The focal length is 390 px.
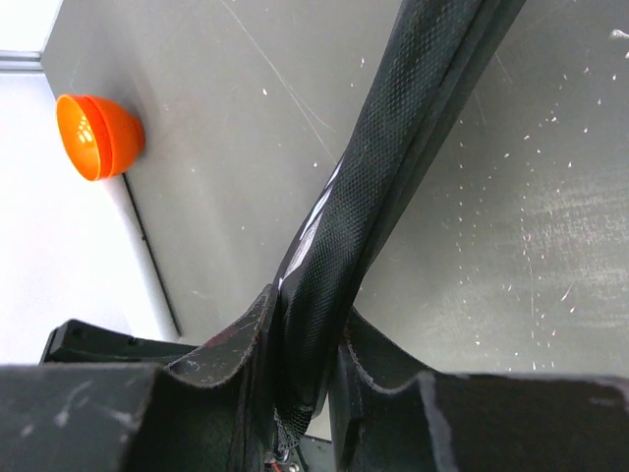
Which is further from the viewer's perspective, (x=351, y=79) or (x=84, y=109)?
(x=84, y=109)

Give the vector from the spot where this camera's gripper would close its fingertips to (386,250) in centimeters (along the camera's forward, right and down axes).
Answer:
(18.8, 6.7, -1.1)

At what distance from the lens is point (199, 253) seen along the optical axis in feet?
1.783

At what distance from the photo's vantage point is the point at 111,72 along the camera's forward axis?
549mm

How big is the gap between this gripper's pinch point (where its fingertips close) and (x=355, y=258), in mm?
56

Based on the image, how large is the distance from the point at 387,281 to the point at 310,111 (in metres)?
0.168

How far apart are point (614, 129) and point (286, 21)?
259 millimetres

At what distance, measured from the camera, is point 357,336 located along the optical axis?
0.308 feet

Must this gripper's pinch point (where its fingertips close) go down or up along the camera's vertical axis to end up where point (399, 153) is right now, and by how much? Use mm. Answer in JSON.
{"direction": "up", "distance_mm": 39}

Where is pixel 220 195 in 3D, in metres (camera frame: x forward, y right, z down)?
(0.469, -0.114, -0.054)

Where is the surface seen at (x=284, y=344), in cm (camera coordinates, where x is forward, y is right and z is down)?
(11.1, -0.9, 3.0)

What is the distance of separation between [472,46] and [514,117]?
0.192 metres

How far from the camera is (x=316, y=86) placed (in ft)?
1.088

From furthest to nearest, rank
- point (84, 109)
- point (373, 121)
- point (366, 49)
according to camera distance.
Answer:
point (84, 109) > point (366, 49) > point (373, 121)

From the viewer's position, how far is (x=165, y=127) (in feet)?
1.643

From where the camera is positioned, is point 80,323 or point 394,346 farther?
point 80,323

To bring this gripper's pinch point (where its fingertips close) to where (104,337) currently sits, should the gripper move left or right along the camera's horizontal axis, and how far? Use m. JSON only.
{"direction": "left", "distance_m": 0.128}

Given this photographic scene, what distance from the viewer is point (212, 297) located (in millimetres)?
557

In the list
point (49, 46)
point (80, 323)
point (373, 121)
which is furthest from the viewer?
point (49, 46)

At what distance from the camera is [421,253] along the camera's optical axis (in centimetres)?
31.6

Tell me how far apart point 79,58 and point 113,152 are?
0.234m

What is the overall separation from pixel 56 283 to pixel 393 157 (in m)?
0.802

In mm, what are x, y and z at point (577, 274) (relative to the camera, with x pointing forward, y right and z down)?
(247, 170, 23)

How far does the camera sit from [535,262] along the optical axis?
10.29 inches

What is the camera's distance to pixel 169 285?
634 mm

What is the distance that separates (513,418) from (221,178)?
1.485 feet
